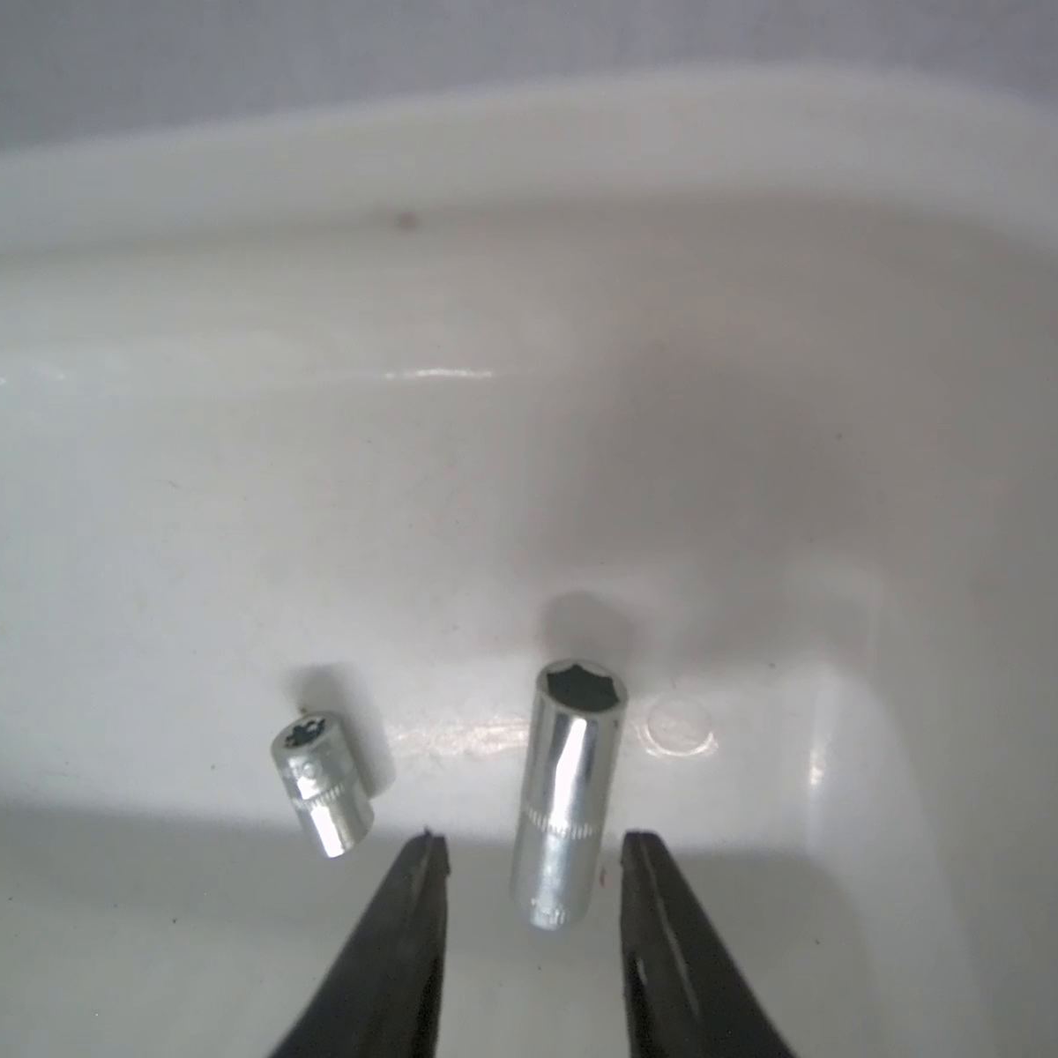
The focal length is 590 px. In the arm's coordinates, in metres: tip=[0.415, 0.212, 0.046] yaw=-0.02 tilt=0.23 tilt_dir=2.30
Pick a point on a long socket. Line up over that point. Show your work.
Long socket: at (563, 799)
Going straight down, the gripper lands at: (550, 807)
Gap right in the picture ≈ 0.002 m
Gap up in the picture ≈ 0.002 m
Picture right, in the arm's axes = (cos(yaw), sin(yaw)) = (cos(-0.02), sin(-0.02)) = (1.000, -0.020)
Picture up, in the arm's axes = (-sin(yaw), cos(yaw)) = (0.020, 1.000)
Move = gap right × picture right + gap up × picture up = 0.002 × (1.000, -0.020) + 0.002 × (0.020, 1.000) = (0.002, 0.002) m
Goal = tip + move = (0.415, 0.212) + (0.002, 0.002) = (0.417, 0.214) m
Distance to move = √(0.002² + 0.002²) = 0.003 m
Lined up to begin with (within 0.02 m)? 0.003 < 0.02, so yes
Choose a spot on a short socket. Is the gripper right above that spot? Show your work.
Short socket: at (321, 787)
Going straight down, the gripper lands at: (550, 807)
Gap right in the picture ≈ -0.051 m
Gap up in the picture ≈ -0.009 m (measured in the arm's xy plane; from this camera angle, the point appears above the landing spot)
Picture right, in the arm's axes = (cos(yaw), sin(yaw)) = (cos(-0.02), sin(-0.02)) = (1.000, -0.020)
Picture up, in the arm's axes = (-sin(yaw), cos(yaw)) = (0.020, 1.000)
Move = gap right × picture right + gap up × picture up = -0.051 × (1.000, -0.020) + (-0.009) × (0.020, 1.000) = (-0.051, -0.008) m
Goal = tip + move = (0.415, 0.212) + (-0.051, -0.008) = (0.364, 0.204) m
Distance to move = √((-0.051)² + (-0.008)²) = 0.052 m
Lined up (within 0.02 m)? 0.052 ≥ 0.02, so no
